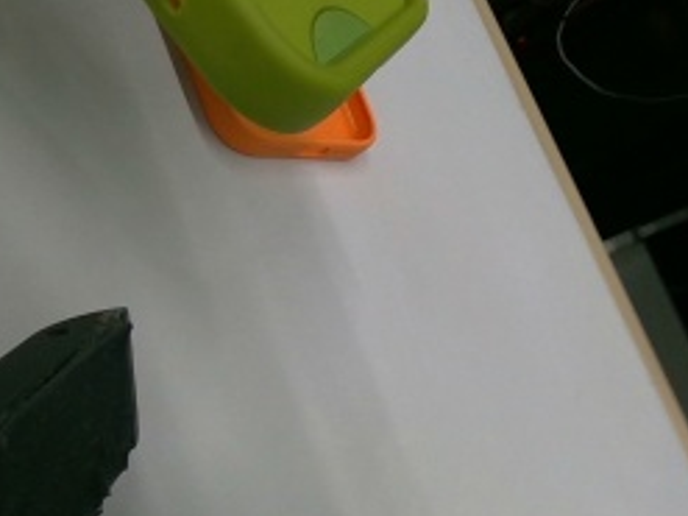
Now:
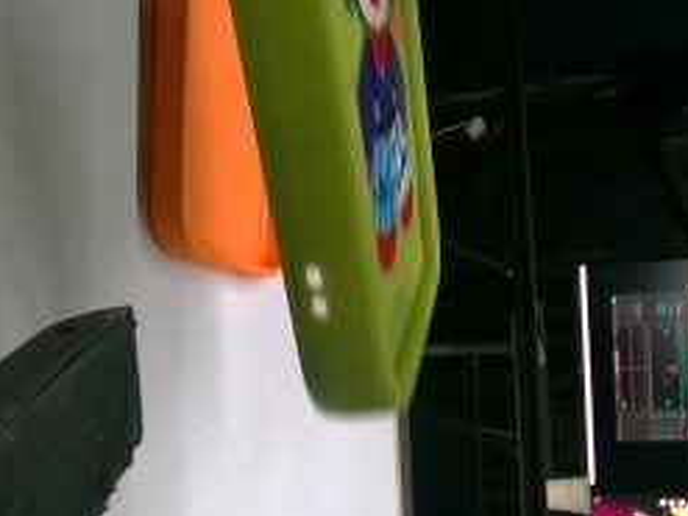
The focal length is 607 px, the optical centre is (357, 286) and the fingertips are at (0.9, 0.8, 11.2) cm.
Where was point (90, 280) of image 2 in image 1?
[167, 192]
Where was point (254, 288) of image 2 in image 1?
[359, 167]
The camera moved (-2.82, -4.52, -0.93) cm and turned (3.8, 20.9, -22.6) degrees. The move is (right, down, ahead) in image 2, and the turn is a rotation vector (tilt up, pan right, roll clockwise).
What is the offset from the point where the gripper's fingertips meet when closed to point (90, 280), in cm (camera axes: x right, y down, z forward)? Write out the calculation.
Match in image 1: (167, 192)
Lens distortion: small
Corrected for the turn = (167, 192) rotated by (-3.8, -20.9, 22.6) degrees = (-52, 92)
Parallax in y = 92 - 280 = -188 px
Pixels from centre = 92 - 286 = -194 px
Depth = (focal length · move down - pixels from centre · move ahead) / parallax = (607 · (-4.52) - (-194) · (-0.93)) / (-188) = (-2743.64 - 180.42) / (-188) = -2924.06 / (-188) = 15.6 cm
Right of the camera = (x - centre x) · depth / focal length = (90 - 357) · 15.6 / 607 = -6.9 cm
Down from the camera = (y - centre y) · depth / focal length = (280 - 286) · 15.6 / 607 = -0.2 cm
From the fingertips = (right, down, depth) - fingertips = (-6.9, -0.2, 15.6) - (0.9, 0.8, 11.2) = (-7.8, -1.0, 4.4) cm
Between the fingers? no
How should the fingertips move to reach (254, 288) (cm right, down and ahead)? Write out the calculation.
Match in image 1: (359, 167)
Lens distortion: small
Corrected for the turn = (359, 167) rotated by (-3.8, -20.9, 22.6) degrees = (176, 168)
Parallax in y = 168 - 288 = -120 px
Pixels from centre = 168 - 286 = -118 px
Depth = (focal length · move down - pixels from centre · move ahead) / parallax = (607 · (-4.52) - (-118) · (-0.93)) / (-120) = (-2743.64 - 109.74) / (-120) = -2853.38 / (-120) = 23.8 cm
Right of the camera = (x - centre x) · depth / focal length = (254 - 357) · 23.8 / 607 = -4.0 cm
Down from the camera = (y - centre y) · depth / focal length = (288 - 286) · 23.8 / 607 = 0.1 cm
From the fingertips = (right, down, depth) - fingertips = (-4.0, 0.1, 23.8) - (0.9, 0.8, 11.2) = (-4.9, -0.7, 12.6) cm
Between the fingers? no
